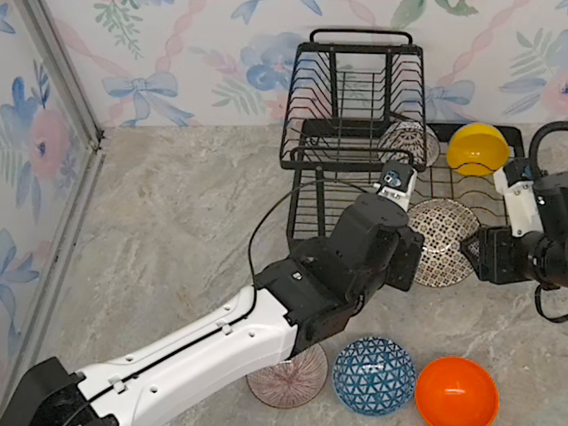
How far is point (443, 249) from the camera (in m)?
0.844
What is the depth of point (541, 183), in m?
0.661
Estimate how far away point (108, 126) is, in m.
1.247
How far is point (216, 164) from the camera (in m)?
1.183
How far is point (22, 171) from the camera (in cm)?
102.8
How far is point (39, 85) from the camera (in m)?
1.086
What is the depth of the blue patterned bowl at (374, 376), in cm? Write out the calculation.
Opposite edges: (345, 405), (403, 347)
Real span ≈ 11.5 cm
Span in pixels = √((403 − 345)² + (405 − 347)²) = 82 px
Focal length ≈ 620 px
Distance from the camera = focal length × real span ÷ span in pixels = 620 × 11.5 ÷ 82 = 87.0 cm
